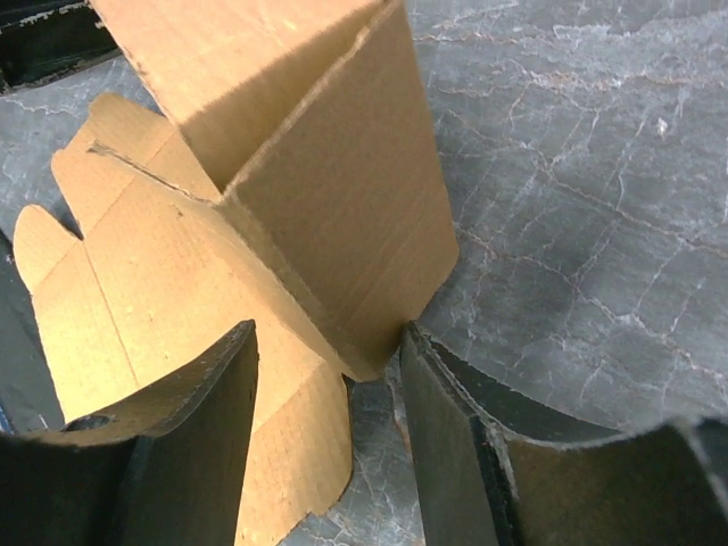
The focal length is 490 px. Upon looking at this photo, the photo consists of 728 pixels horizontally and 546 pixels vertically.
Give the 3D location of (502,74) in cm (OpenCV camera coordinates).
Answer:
(5.6, -8.1, 20.5)

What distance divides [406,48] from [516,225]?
0.10 m

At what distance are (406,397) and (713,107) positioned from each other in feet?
0.47

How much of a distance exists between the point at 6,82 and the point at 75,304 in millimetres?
118

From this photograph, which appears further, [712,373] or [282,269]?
[712,373]

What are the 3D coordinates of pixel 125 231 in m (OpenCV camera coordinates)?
(-0.127, -0.022, 0.254)

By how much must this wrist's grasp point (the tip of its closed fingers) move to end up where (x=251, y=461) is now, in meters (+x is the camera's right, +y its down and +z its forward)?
(-0.031, 0.053, 0.031)

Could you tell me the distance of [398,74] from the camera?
0.10 m

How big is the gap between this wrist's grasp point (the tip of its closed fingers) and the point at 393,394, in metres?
0.05

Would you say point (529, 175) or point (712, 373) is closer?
point (712, 373)

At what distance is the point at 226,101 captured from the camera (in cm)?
8.8

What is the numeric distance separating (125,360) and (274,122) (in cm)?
18.1

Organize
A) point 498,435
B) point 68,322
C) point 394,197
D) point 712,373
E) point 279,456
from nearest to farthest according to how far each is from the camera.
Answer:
point 498,435 < point 394,197 < point 712,373 < point 279,456 < point 68,322

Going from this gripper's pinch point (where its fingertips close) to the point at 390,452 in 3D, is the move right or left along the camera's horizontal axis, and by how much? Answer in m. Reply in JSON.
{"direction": "right", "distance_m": 0.021}

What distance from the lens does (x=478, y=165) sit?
0.651 feet

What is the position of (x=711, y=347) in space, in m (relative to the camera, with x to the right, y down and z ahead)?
(0.105, 0.023, 0.155)

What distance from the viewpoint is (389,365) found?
191 mm

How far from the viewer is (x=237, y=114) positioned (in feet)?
0.29

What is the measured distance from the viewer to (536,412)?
3.22 inches

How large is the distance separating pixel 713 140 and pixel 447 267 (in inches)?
3.84

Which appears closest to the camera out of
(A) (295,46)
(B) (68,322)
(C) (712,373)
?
(A) (295,46)

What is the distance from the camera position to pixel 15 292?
28.9 centimetres

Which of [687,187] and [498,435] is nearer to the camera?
[498,435]

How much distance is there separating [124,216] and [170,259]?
0.05m

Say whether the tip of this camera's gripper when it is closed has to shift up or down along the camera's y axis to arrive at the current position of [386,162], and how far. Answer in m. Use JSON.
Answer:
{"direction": "up", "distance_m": 0.043}

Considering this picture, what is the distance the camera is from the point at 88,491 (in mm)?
49

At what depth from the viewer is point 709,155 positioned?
169 millimetres
